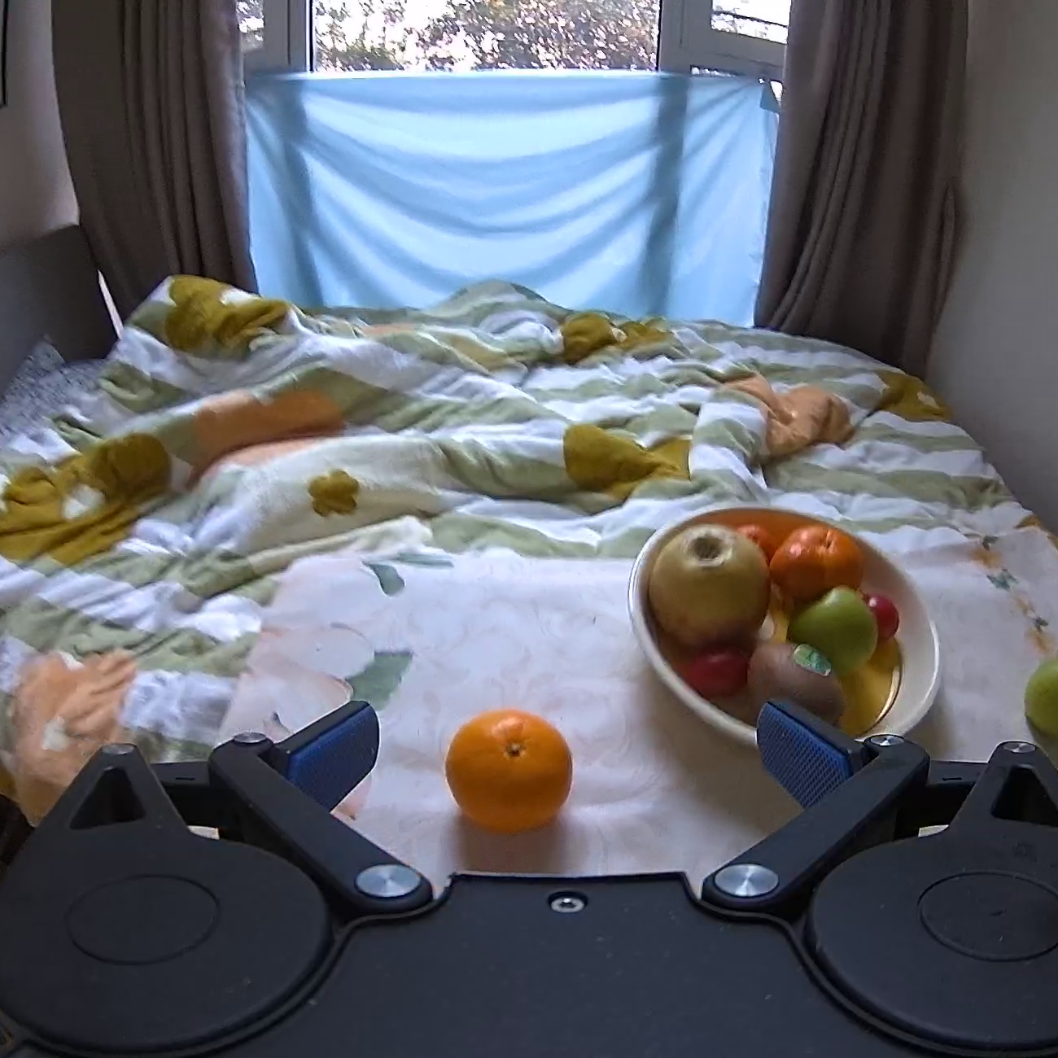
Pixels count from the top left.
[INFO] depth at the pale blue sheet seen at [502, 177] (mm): 1227
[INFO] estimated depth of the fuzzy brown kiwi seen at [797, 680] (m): 0.278
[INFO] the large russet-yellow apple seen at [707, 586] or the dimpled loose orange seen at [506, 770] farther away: large russet-yellow apple
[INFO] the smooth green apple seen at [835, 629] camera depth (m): 0.306
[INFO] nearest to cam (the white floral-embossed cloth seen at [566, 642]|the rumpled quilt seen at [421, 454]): white floral-embossed cloth
